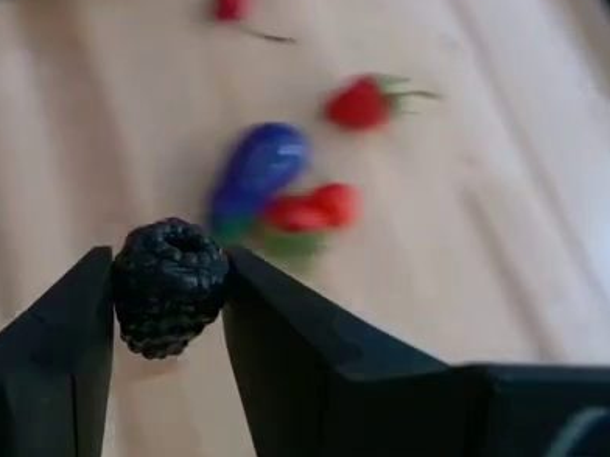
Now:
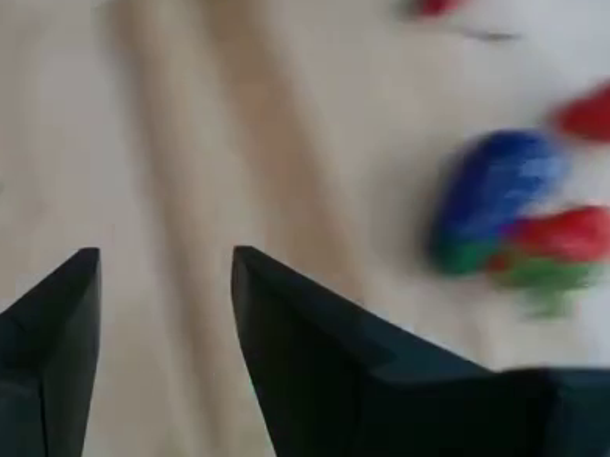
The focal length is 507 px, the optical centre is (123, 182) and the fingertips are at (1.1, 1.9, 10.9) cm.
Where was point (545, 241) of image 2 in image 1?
[288, 215]
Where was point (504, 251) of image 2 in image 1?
[261, 224]
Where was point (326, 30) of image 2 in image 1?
[135, 35]
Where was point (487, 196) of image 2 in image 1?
[252, 178]
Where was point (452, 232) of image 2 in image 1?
[221, 210]
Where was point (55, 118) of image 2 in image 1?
out of view
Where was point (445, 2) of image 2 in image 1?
[237, 9]
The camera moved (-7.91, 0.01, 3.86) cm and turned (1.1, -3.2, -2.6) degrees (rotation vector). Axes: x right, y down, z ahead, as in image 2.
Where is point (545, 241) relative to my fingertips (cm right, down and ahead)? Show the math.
In image 1: (288, 215)
Lens distortion: small
With the camera's turn undone = (288, 215) rotated by (-1.1, 3.2, 2.6) degrees = (318, 234)
Parallax in x = 318 - 545 = -227 px
Pixels from centre = 318 - 123 = 195 px
Depth = (focal length · move right - pixels from centre · move ahead) / parallax = (507 · (-7.91) - 195 · 3.86) / (-227) = (-4010.37 - 752.7) / (-227) = -4763.07 / (-227) = 21.0 cm
Right of the camera ≈ 17.7 cm
Down from the camera ≈ 2.5 cm
From the fingertips = (right, down, depth) - fingertips = (17.7, 2.5, 21.0) - (1.1, 1.9, 10.9) = (16.6, 0.6, 10.1) cm
Would the fingertips close on that exact spot? no
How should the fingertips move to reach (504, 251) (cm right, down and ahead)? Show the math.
In image 1: (261, 224)
Lens distortion: small
With the camera's turn undone = (261, 224) rotated by (-1.1, 3.2, 2.6) degrees = (290, 242)
Parallax in x = 290 - 504 = -214 px
Pixels from centre = 290 - 123 = 167 px
Depth = (focal length · move right - pixels from centre · move ahead) / parallax = (507 · (-7.91) - 167 · 3.86) / (-214) = (-4010.37 - 644.62) / (-214) = -4654.99 / (-214) = 21.8 cm
Right of the camera ≈ 16.6 cm
Down from the camera ≈ 3.0 cm
From the fingertips = (right, down, depth) - fingertips = (16.6, 3.0, 21.8) - (1.1, 1.9, 10.9) = (15.5, 1.1, 10.9) cm
Would the fingertips close on that exact spot? no
